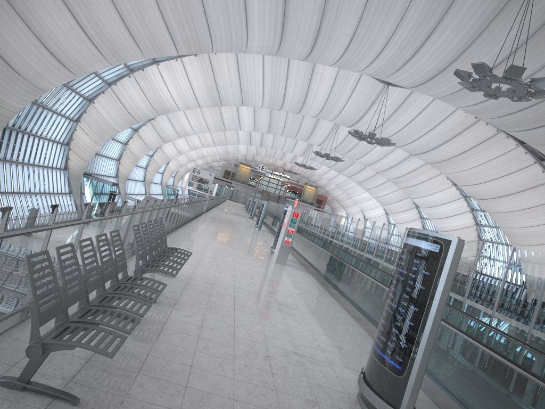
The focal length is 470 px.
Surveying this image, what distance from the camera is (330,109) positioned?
44.8m

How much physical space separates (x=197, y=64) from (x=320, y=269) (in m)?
30.0

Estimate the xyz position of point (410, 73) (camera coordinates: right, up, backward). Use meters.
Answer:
(8.44, 7.99, -28.86)

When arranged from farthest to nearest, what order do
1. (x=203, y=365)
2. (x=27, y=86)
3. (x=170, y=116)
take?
(x=170, y=116), (x=27, y=86), (x=203, y=365)

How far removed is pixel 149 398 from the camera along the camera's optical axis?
3.56 m

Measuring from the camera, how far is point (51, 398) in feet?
10.3

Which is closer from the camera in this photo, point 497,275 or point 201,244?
point 497,275

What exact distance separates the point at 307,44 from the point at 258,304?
73.9 ft

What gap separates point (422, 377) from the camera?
417 centimetres

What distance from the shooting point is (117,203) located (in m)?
6.91

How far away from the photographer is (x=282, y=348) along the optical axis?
5.93 meters

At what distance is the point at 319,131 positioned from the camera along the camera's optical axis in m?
61.4

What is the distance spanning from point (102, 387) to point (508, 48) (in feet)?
85.8

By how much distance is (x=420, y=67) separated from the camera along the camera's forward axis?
27.6m

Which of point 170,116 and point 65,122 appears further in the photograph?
point 170,116

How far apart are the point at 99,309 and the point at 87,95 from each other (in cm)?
3938

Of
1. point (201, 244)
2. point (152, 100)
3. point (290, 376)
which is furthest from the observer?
point (152, 100)

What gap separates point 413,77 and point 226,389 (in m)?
28.4

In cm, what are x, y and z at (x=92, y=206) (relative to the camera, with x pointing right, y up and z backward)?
(-219, -3, -573)

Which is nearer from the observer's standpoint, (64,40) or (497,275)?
(497,275)

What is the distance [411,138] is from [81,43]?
31.1 metres

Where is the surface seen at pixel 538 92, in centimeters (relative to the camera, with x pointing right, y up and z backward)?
(1082, 453, -1918)

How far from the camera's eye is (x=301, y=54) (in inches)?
1157
